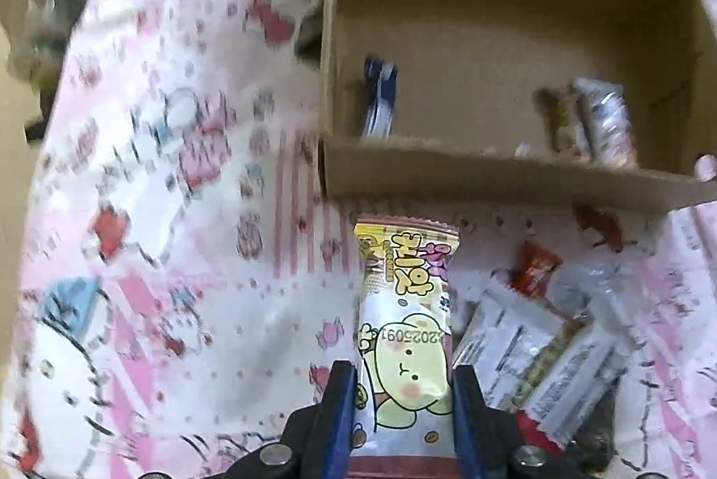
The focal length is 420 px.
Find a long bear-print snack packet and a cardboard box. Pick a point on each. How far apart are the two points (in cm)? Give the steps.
Long bear-print snack packet: pixel (404, 436), depth ≈ 10.5 cm
Cardboard box: pixel (490, 3), depth ≈ 28.3 cm
Gap across the image ≈ 27.0 cm
Depth gap = 28.3 - 10.5 = 17.8 cm
Distance = √(gap across the image² + depth gap²) = √(27.0² + 17.8²) = 32.3 cm
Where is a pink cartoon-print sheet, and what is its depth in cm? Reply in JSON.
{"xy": [189, 280], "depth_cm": 20.9}
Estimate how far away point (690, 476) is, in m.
0.204
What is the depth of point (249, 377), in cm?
20.0
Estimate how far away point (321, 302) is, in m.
0.221
